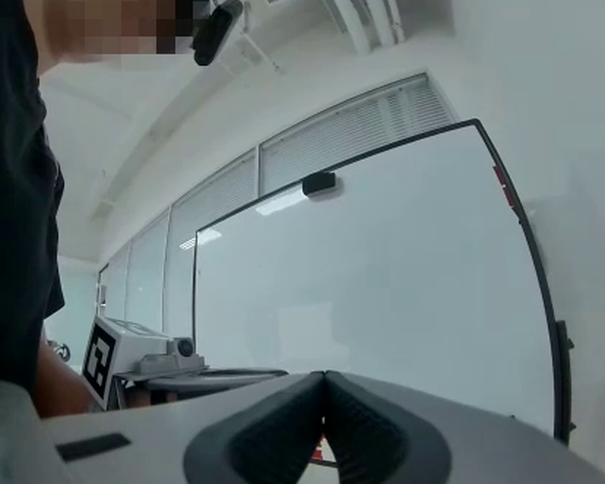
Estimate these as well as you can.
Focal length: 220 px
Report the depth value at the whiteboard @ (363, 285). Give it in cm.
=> 58.4cm.
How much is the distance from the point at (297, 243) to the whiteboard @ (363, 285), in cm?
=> 27.1cm.
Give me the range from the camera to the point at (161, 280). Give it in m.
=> 1.853m.
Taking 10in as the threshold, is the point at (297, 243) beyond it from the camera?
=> Yes.
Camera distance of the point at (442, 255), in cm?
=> 49.3cm.
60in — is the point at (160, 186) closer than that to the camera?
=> No.
